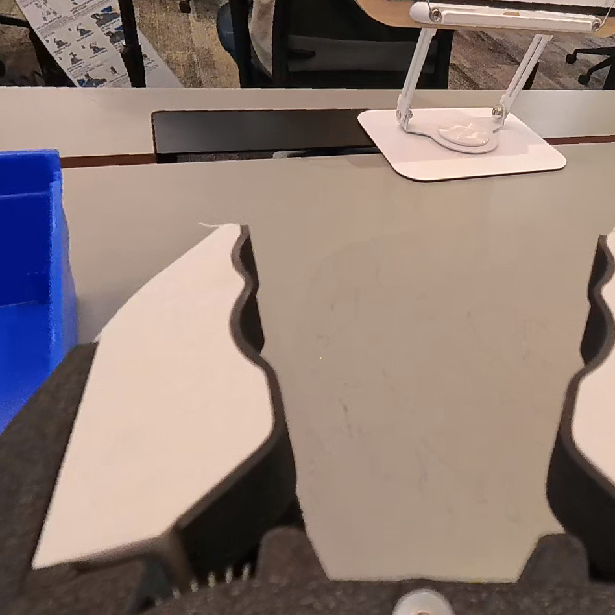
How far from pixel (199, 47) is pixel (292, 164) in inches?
Approximately 103.2in.
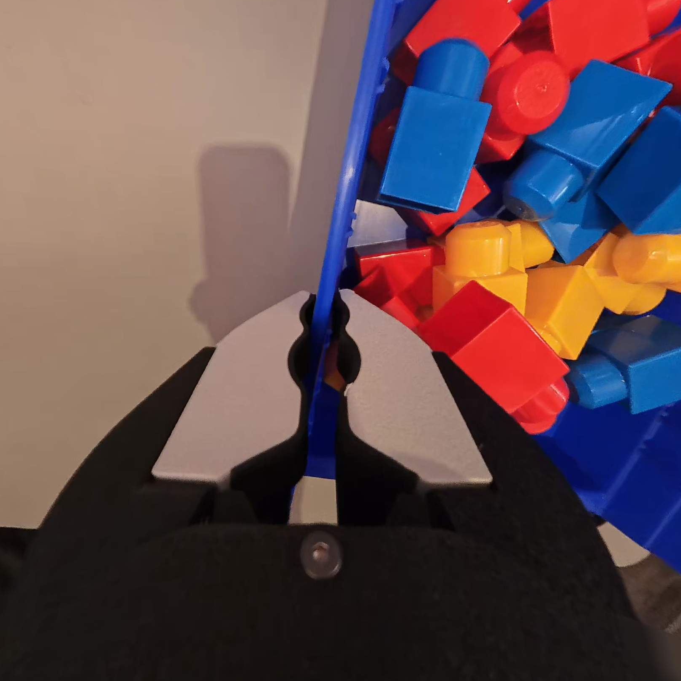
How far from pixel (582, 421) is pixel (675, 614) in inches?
Approximately 94.8in.
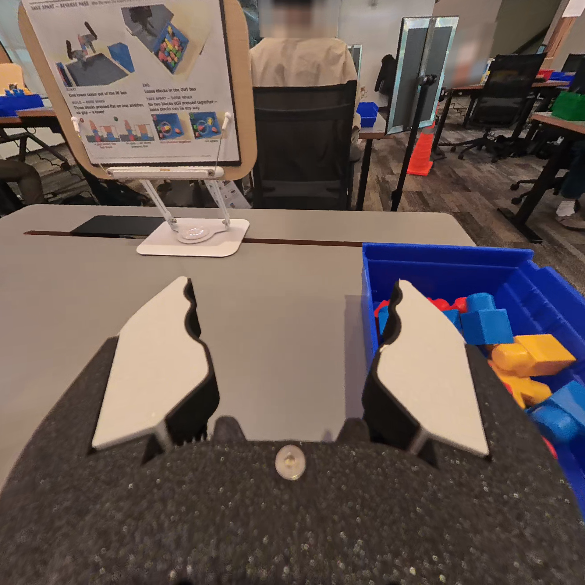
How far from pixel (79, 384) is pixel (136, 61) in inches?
Approximately 19.9in.
